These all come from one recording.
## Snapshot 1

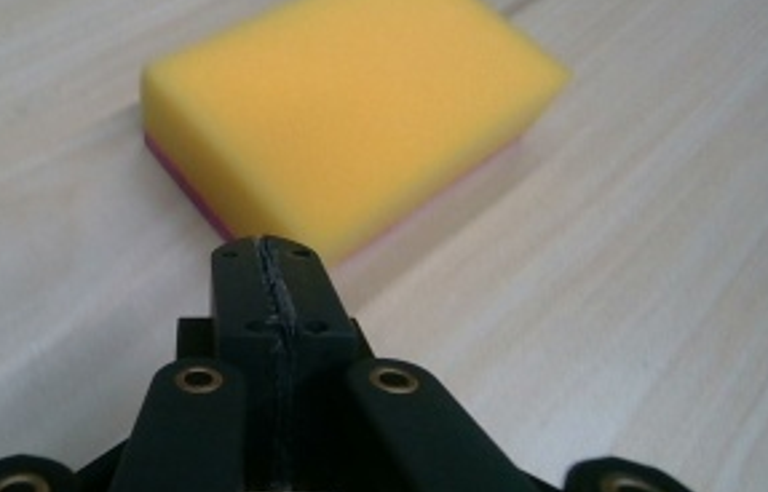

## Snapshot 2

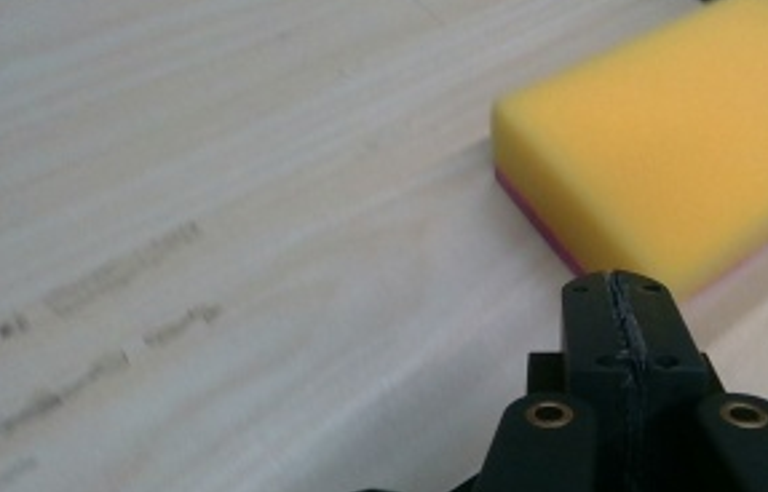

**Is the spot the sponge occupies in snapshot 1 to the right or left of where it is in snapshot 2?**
left

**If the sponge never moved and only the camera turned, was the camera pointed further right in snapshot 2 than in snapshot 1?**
no

